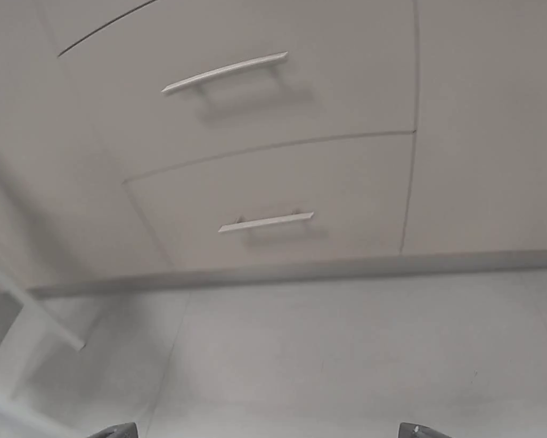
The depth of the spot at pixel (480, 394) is 0.331 meters.
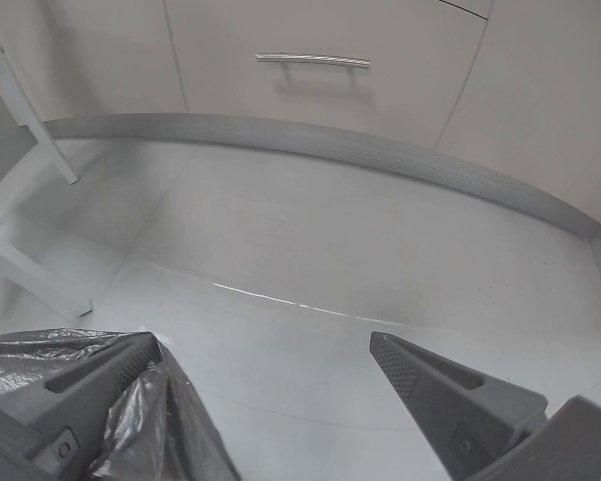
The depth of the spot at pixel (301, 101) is 0.329 meters.
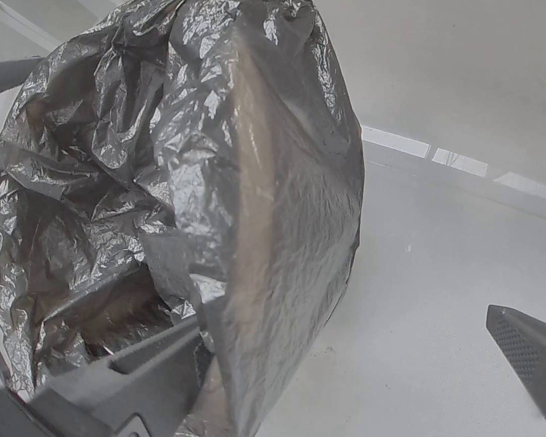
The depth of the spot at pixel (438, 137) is 0.258 meters.
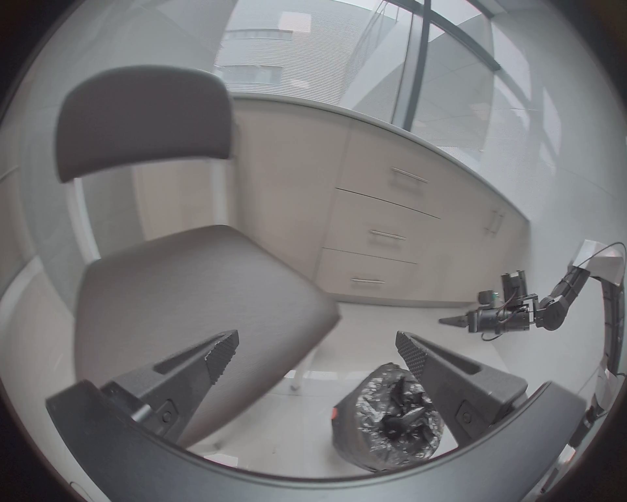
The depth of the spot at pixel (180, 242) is 0.286 meters.
